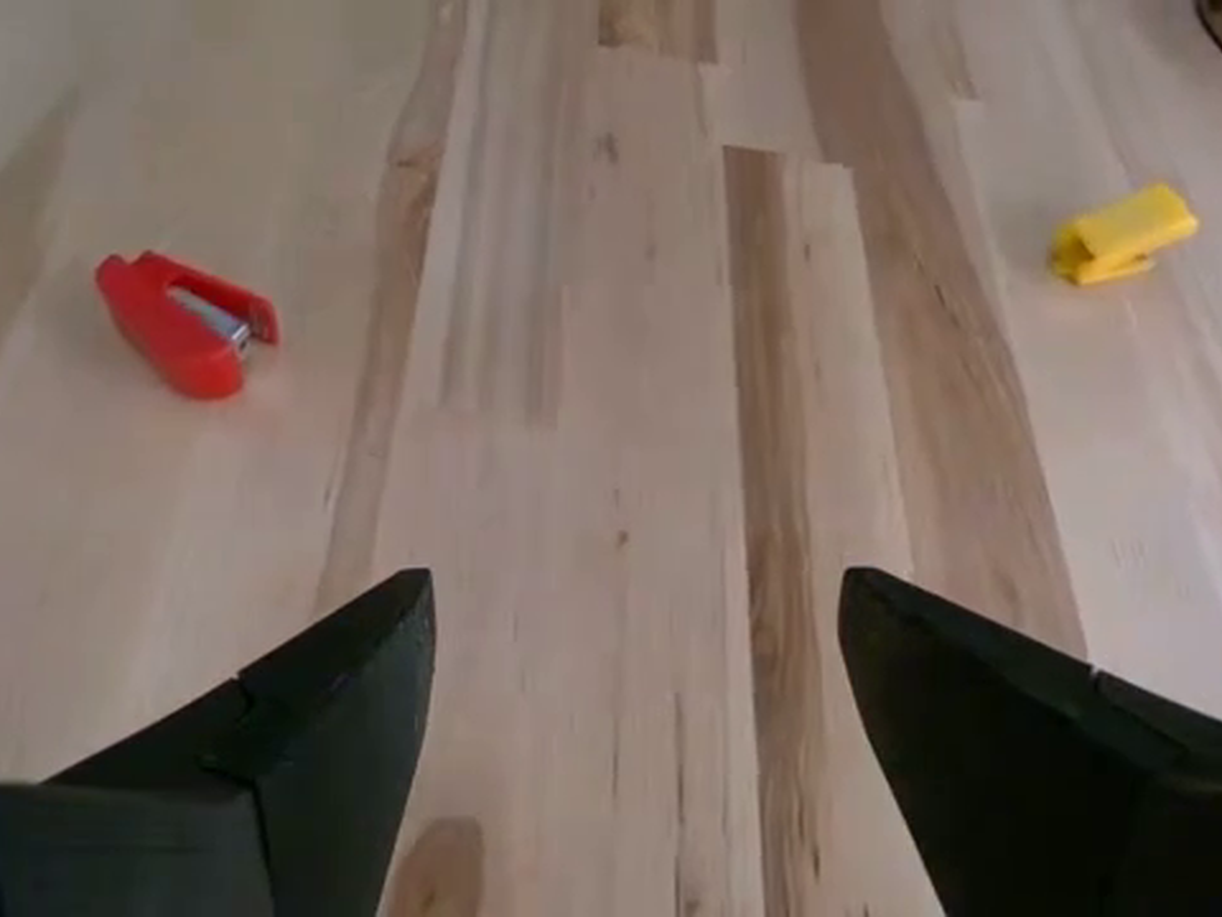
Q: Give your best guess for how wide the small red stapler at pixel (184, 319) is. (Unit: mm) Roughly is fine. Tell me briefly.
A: About 35 millimeters.
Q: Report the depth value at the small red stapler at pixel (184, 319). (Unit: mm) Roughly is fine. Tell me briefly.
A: Depth: 187 millimeters.
